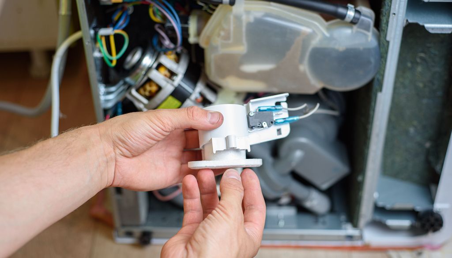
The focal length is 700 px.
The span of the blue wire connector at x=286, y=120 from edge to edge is 6 millimeters.
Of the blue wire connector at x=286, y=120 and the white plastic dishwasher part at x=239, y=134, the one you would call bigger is the white plastic dishwasher part.
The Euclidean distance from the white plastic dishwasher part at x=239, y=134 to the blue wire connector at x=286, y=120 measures 59 millimeters.
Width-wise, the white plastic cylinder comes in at 49 millimeters.
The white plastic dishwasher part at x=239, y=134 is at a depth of 688 millimeters.
